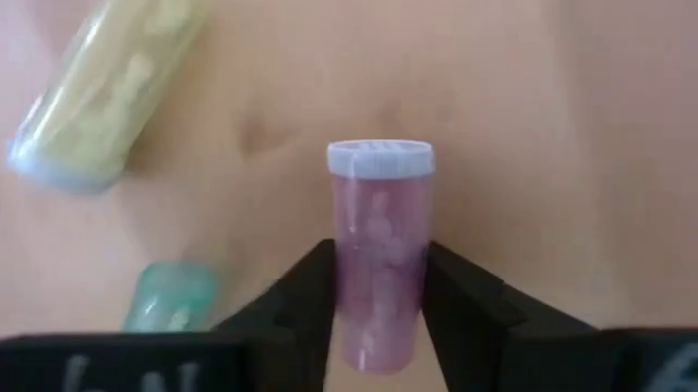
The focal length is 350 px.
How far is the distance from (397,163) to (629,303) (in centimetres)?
8.7

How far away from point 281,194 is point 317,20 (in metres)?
0.05

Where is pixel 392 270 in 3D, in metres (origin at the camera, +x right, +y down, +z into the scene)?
(0.011, 0.019, 0.092)

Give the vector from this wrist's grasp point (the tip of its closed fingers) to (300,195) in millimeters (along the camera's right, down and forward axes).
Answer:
(-26, -19, 6)

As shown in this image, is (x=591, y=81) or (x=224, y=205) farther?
(x=224, y=205)

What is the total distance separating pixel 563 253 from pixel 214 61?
0.12 metres

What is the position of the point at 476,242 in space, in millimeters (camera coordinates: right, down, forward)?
(40, 14, 110)

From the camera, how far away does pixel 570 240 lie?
10.6 centimetres

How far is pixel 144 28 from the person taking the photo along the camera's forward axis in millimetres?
105

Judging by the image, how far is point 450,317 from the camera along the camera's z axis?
0.08 metres

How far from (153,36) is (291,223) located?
0.07m

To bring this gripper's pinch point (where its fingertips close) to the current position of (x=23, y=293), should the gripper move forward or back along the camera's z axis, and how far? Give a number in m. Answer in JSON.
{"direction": "forward", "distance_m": 0.028}

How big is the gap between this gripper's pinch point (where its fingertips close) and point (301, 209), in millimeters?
30

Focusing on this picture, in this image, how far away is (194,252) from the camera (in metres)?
0.12

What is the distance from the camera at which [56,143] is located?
9.9 centimetres

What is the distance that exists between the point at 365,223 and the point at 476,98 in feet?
0.16

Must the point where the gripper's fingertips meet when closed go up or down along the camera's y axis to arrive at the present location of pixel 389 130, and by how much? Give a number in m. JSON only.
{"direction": "up", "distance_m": 0.038}

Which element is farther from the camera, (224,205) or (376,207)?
(224,205)

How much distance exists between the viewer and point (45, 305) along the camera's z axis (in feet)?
0.45

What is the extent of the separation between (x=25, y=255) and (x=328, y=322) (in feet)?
0.42

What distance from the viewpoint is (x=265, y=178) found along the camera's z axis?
0.378 feet

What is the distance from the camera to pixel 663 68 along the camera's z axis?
0.10 meters

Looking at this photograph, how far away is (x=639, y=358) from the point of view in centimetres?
3.7

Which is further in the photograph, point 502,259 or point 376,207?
point 502,259

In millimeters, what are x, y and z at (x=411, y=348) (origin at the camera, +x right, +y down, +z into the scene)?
(18, 44, 101)
